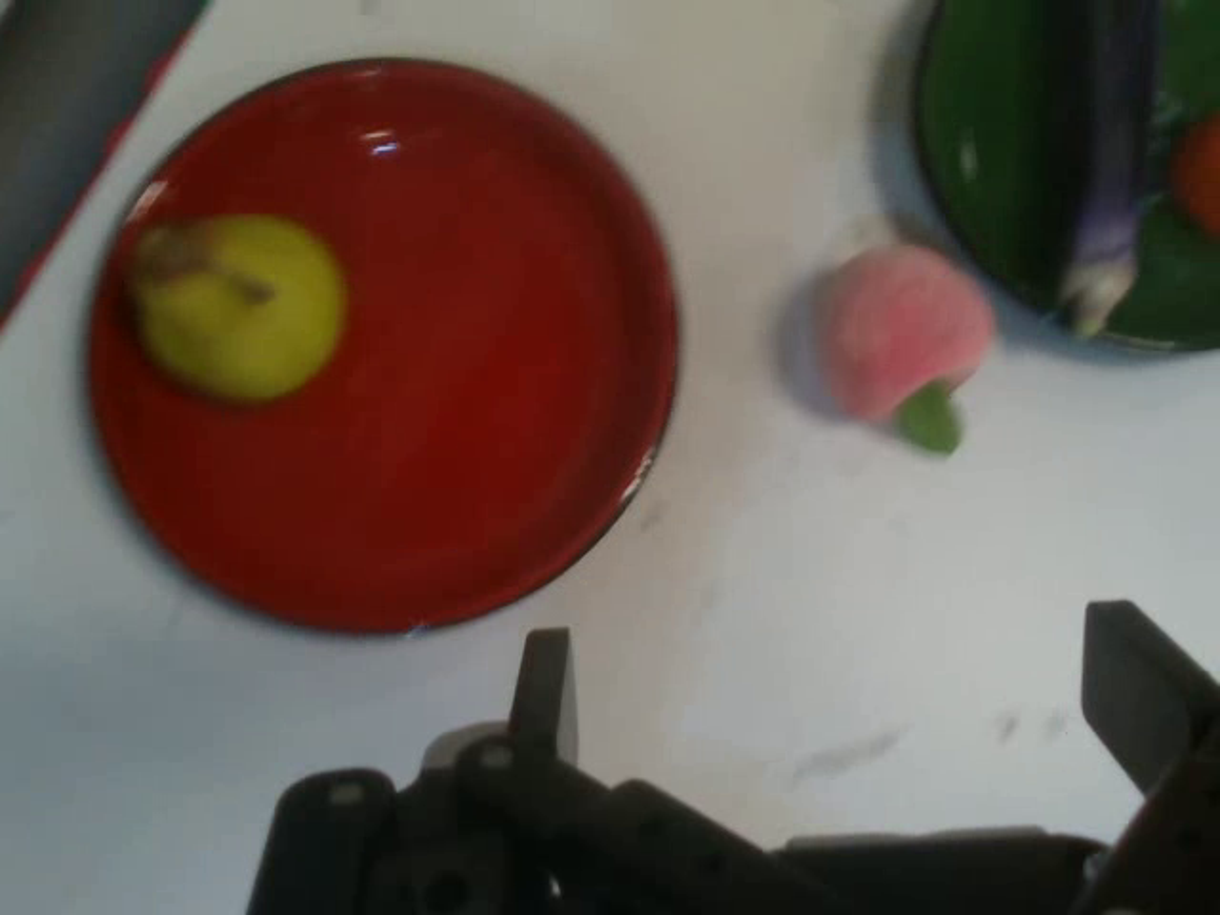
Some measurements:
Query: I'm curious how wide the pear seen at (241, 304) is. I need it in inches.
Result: The pear seen at (241, 304): about 3.2 in.
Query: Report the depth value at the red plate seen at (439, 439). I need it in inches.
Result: Depth: 19.6 in.
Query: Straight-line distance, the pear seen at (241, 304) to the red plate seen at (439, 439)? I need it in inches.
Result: My estimate is 3.9 in.
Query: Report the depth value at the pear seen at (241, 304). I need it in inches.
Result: About 17.9 in.
